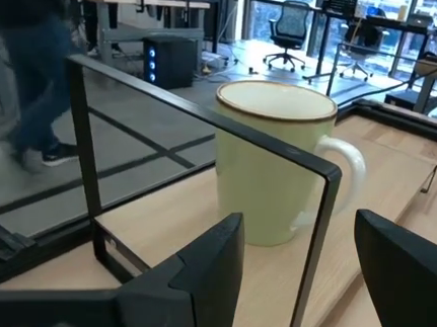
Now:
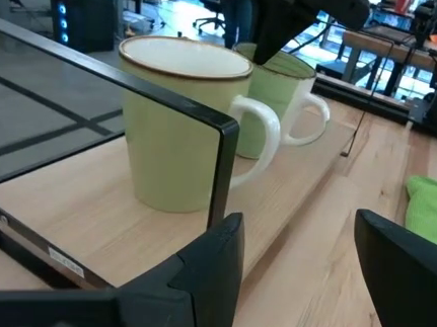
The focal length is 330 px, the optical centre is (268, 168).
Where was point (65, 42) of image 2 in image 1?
[153, 81]
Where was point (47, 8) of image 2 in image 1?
[140, 53]
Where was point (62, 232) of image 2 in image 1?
[159, 257]
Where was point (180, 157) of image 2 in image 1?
[267, 193]
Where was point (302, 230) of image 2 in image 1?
hidden
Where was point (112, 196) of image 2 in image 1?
[201, 226]
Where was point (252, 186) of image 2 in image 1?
[331, 222]
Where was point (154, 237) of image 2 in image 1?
hidden
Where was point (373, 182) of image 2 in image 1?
out of view
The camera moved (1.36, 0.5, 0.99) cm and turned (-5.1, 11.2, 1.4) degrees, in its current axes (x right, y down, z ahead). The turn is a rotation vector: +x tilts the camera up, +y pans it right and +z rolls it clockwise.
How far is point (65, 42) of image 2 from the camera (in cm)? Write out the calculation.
Match in image 1: (153, 81)
Lens distortion: small
With the camera's turn undone = (153, 81) rotated by (5.1, -11.2, -1.4) degrees = (67, 42)
Disparity in x = 67 - 65 = 2 px, too small to triangulate
Depth ~ 282.6 cm
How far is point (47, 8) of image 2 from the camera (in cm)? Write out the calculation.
Match in image 1: (140, 53)
Lens distortion: small
With the camera's turn undone = (140, 53) rotated by (5.1, -11.2, -1.4) degrees = (48, 9)
Disparity in x = 48 - 47 = 1 px, too small to triangulate
Depth ~ 299.2 cm
